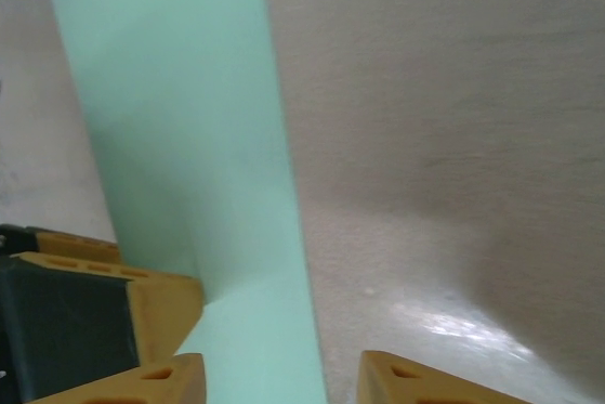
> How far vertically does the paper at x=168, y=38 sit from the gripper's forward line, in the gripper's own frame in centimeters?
Up: 6.1 centimeters.
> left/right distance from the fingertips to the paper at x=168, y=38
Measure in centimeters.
Left: 4.2 centimeters.
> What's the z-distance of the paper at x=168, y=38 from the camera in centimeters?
Roughly 15.3 centimeters.
